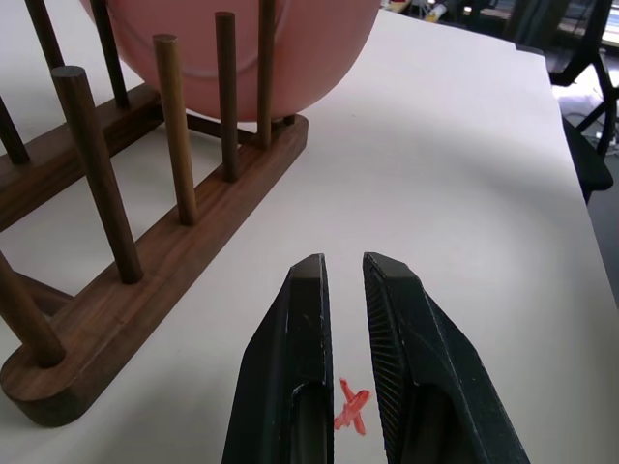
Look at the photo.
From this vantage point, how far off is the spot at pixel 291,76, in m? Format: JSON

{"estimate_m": 0.210}

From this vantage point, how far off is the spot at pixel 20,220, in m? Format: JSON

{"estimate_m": 0.188}

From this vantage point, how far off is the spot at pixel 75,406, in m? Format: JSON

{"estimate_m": 0.123}

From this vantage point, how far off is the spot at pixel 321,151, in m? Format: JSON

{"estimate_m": 0.269}

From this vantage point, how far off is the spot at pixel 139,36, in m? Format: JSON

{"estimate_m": 0.225}

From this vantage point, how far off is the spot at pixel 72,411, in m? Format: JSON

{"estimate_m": 0.122}

